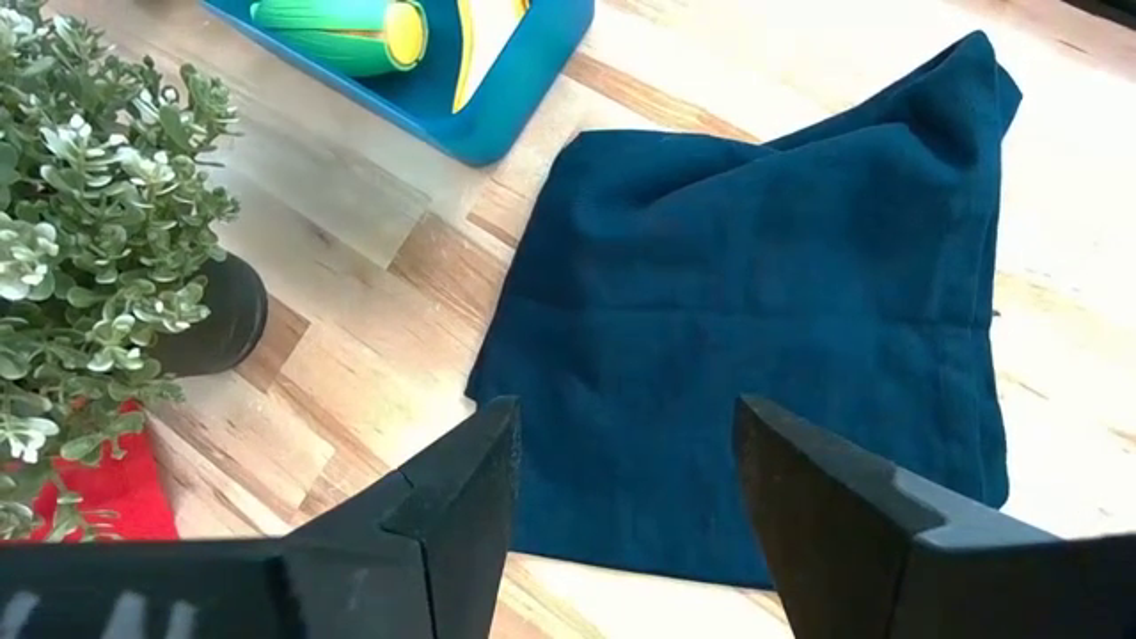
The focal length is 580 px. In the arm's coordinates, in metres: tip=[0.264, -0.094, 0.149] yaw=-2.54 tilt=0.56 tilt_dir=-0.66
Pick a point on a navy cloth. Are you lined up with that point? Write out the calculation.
Navy cloth: at (758, 268)
Going straight down, the gripper lands at: (667, 420)
Error right in the picture ≈ 0.042 m
Error up in the picture ≈ 0.066 m
Picture right, in the arm's axes = (cos(yaw), sin(yaw)) = (cos(-2.54), sin(-2.54)) = (-0.824, -0.566)
Picture up, in the arm's axes = (-sin(yaw), cos(yaw)) = (0.566, -0.824)
Move = error right · picture right + error up · picture up = 0.042 · (-0.824, -0.566) + 0.066 · (0.566, -0.824) = (0.003, -0.078) m
New position = tip + move = (0.264, -0.094) + (0.003, -0.078) = (0.267, -0.172) m
Length of the move = √(0.003² + (-0.078)²) = 0.078 m
Lined up (within 0.02 m)? 0.078 ≥ 0.02, so no
